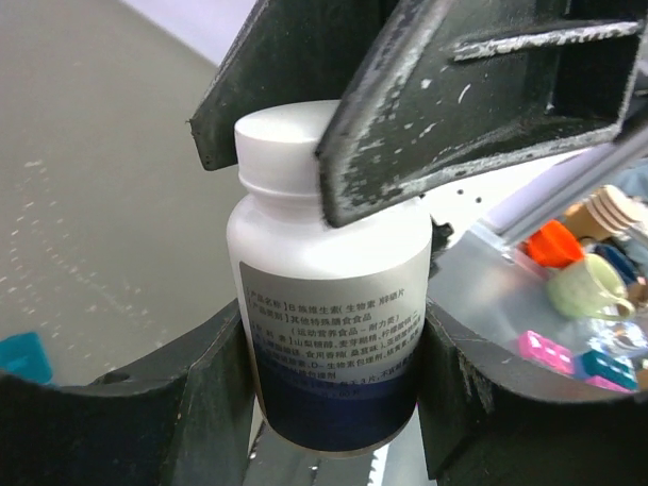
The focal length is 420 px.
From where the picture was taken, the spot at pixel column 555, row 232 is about 0.764 metres away.
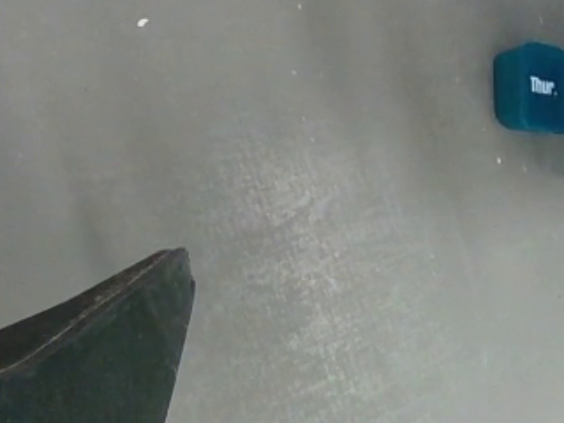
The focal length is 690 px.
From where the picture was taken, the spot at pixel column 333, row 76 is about 0.283 metres away.
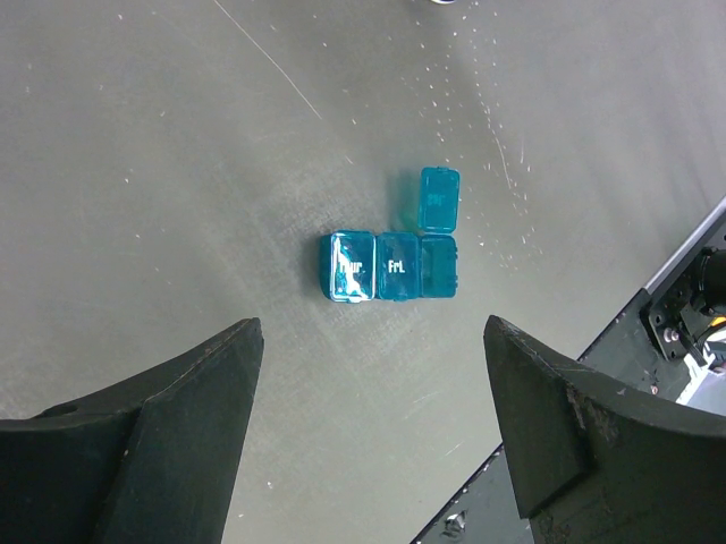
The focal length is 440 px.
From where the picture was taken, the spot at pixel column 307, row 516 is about 0.261 metres away.
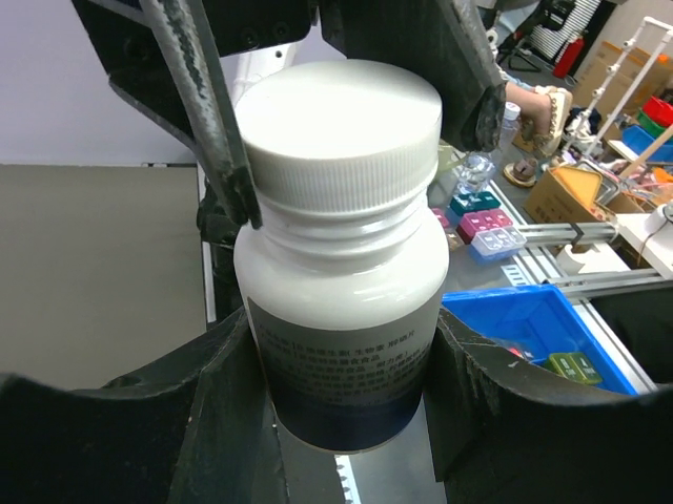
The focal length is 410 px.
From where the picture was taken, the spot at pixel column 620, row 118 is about 2.851 metres away.
